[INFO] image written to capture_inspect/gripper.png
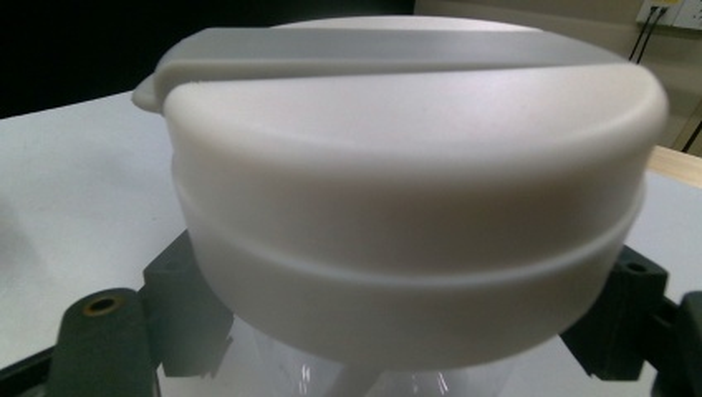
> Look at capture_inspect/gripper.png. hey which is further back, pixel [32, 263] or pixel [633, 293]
Pixel [32, 263]
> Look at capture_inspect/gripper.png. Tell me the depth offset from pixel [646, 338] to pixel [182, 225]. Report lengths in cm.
13.4 cm
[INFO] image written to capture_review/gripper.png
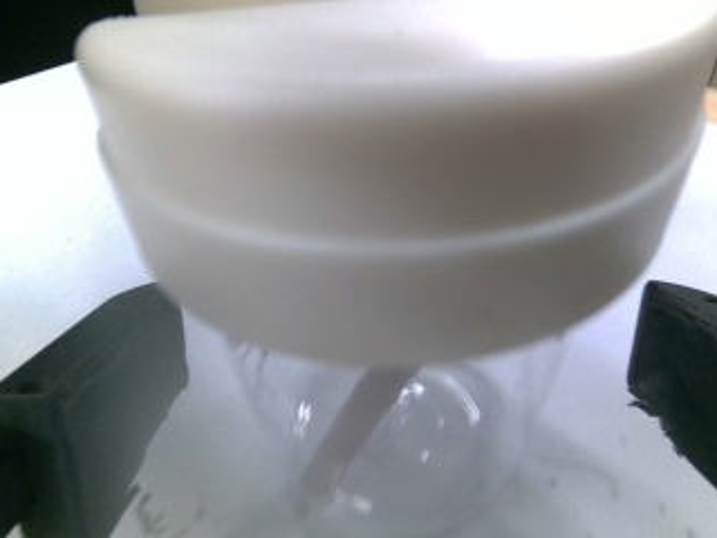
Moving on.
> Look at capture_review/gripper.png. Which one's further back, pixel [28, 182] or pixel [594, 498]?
Pixel [28, 182]
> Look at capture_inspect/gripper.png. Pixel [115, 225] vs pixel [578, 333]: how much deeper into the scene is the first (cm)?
12.3 cm
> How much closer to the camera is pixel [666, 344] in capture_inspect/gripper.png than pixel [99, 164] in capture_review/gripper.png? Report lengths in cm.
19.6 cm
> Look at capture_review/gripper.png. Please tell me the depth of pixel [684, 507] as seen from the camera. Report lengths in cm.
12.8 cm
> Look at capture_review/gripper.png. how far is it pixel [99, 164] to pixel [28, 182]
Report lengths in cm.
3.6 cm
